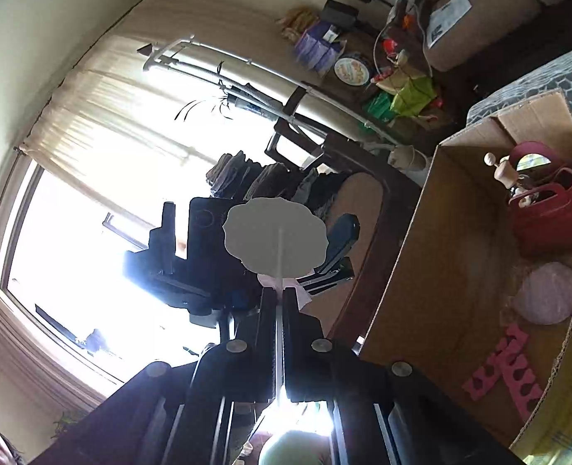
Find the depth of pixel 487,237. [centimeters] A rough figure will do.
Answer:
It's about 29 centimeters away.
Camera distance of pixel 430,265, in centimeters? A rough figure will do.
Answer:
It's 28 centimeters away.
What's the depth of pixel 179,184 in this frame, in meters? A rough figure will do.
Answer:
About 1.52 meters from the camera.
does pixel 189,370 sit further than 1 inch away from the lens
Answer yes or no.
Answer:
yes
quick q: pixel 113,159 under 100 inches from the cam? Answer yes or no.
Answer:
yes
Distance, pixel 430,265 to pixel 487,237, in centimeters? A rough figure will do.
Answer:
Best guess: 12 centimeters.
